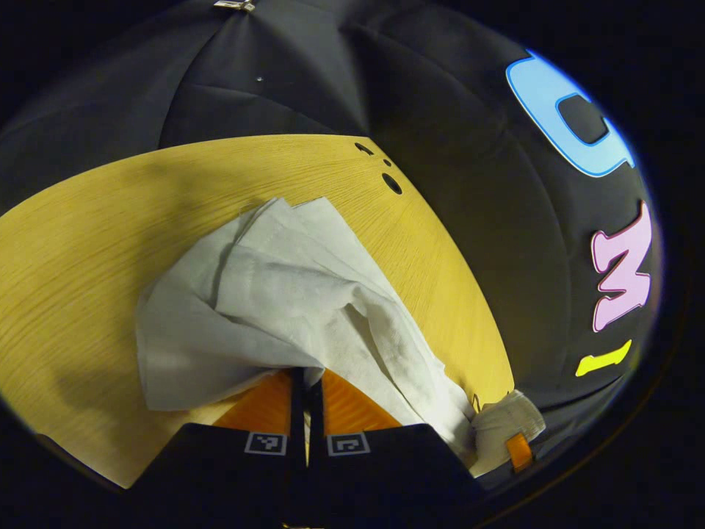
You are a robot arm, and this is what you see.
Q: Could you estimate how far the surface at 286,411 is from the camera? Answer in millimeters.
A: 74
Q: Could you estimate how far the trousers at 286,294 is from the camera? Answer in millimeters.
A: 145
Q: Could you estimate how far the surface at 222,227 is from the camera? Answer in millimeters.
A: 137
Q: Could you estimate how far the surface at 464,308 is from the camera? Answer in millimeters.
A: 418
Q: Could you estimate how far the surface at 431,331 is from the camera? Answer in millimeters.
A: 286
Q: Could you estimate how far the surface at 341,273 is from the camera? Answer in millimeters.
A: 194
